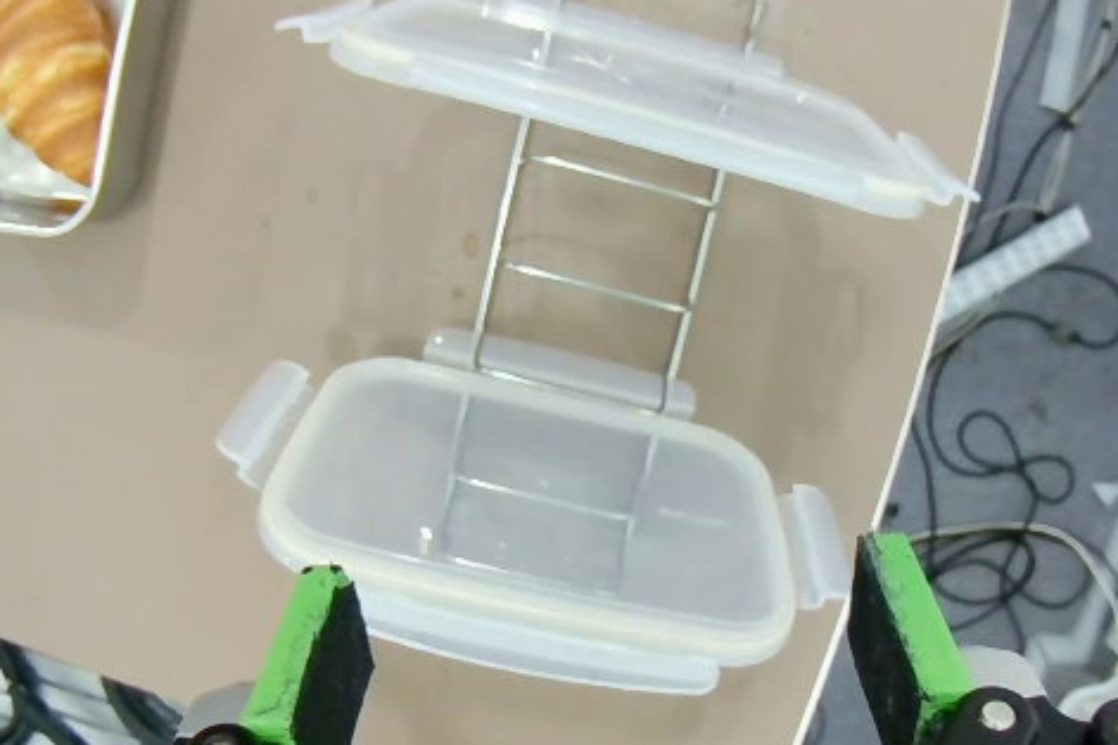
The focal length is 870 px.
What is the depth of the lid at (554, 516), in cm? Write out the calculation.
Physical size ~ 18.5 cm
Edges: (281, 455), (788, 569)
Size in pixels = sqrt((788 - 281)**2 + (569 - 455)**2) = 520 px
Distance = focal length * physical size / size in pixels = 870 * 18.5 / 520 = 31.0 cm
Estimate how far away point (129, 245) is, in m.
0.374
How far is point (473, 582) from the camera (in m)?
0.254
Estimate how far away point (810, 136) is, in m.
0.260
